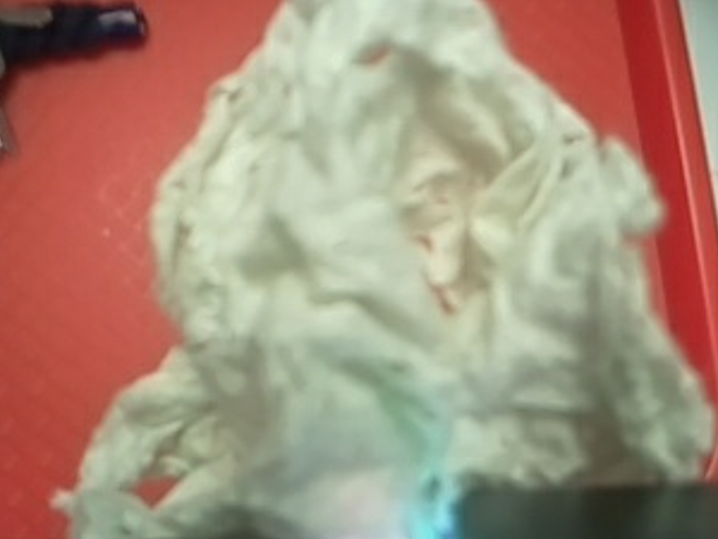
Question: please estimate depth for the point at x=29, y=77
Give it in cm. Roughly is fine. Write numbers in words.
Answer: thirty centimetres

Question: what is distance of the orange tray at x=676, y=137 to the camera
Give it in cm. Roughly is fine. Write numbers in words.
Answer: thirty centimetres

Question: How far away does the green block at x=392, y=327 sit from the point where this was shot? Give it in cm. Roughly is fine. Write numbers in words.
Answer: not in this picture

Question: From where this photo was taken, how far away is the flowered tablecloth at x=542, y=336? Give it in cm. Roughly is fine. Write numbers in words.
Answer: no flowered tablecloth visible

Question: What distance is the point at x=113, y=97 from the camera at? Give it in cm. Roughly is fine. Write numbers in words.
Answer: thirty centimetres

